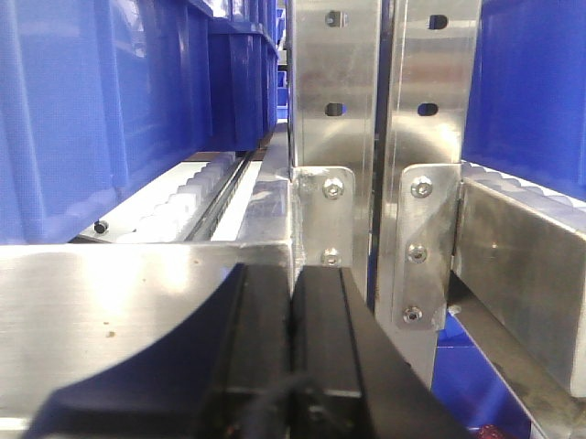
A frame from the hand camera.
**Question:** please estimate depth for point <301, 423>
Give it in inches.
**Answer:** 2.8in

**Question:** Please estimate how far point <301, 423> lies from point <219, 147>. Give it in inches.
**Answer:** 23.4in

**Question:** Roughly how far is point <36, 179> from point <364, 133> in the actual scene? Give it in inches.
**Answer:** 7.1in

**Question:** From where this photo was taken, how far away is point <515, 95>? Give it in inches.
**Answer:** 13.5in

